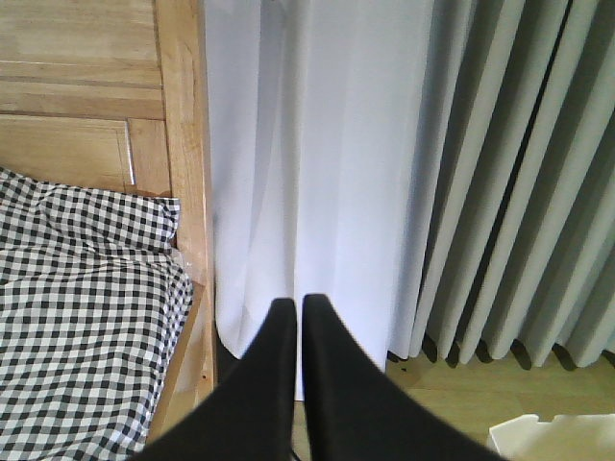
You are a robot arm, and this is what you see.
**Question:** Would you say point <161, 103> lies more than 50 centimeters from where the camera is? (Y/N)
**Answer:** Y.

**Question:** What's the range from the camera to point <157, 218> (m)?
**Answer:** 0.864 meters.

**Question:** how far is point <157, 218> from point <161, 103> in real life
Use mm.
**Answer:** 207 millimeters.

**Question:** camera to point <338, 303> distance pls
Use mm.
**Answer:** 1061 millimeters.

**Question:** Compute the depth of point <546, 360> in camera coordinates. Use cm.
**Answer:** 139.7 centimeters.

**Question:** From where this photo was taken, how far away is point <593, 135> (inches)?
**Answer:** 40.4 inches.

